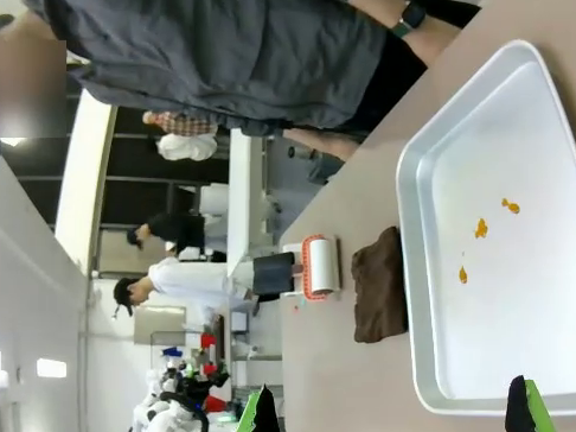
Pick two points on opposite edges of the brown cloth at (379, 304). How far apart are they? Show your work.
True size ≈ 15.3 cm
Edge pixels: (377, 242), (381, 339)
Size in pixels = √((381 - 377)² + (339 - 242)²) = 97 px
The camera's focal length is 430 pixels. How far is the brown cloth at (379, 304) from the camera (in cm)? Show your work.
Depth = focal length · true size / size in pixels = 430 · 15.3 / 97 = 67.8 cm
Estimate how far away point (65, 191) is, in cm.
517.7
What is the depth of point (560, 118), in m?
0.339
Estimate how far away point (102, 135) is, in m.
5.344
